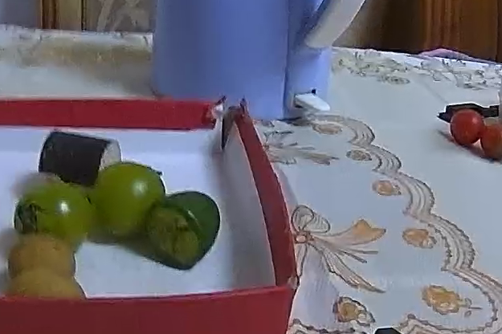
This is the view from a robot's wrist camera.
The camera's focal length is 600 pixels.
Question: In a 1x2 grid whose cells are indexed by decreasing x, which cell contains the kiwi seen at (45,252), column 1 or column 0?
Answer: column 1

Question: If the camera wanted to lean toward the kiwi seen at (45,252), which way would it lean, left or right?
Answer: left

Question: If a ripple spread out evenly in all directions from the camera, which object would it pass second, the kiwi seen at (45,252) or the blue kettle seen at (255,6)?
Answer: the blue kettle

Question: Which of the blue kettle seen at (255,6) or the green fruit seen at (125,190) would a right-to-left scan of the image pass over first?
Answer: the blue kettle

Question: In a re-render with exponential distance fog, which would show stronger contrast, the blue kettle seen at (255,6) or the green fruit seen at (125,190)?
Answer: the green fruit

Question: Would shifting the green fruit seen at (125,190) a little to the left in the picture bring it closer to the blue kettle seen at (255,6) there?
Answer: no

